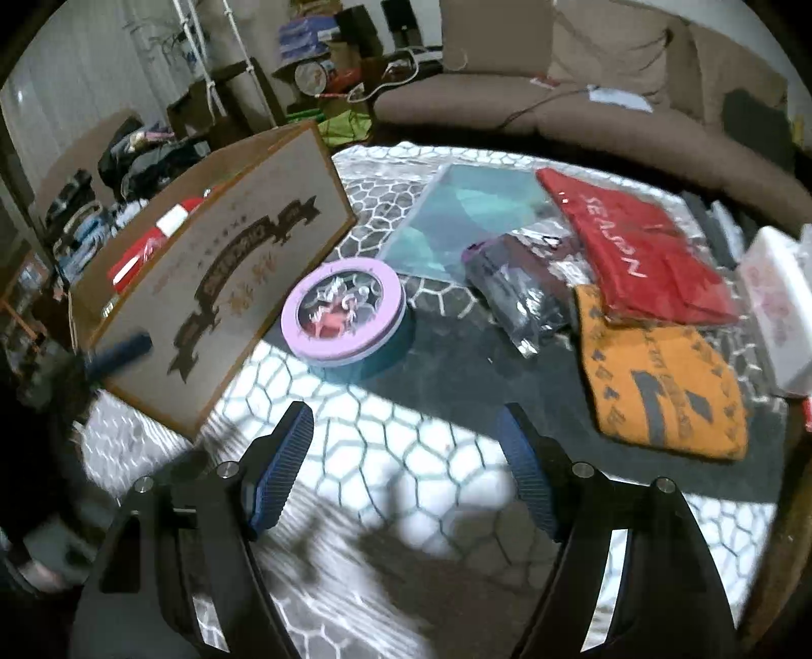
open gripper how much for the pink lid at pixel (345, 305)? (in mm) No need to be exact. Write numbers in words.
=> One hundred six millimetres.
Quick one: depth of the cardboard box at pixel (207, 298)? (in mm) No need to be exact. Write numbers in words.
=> Two hundred forty-two millimetres.
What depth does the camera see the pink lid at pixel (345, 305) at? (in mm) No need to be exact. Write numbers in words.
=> Two hundred fifty-four millimetres.
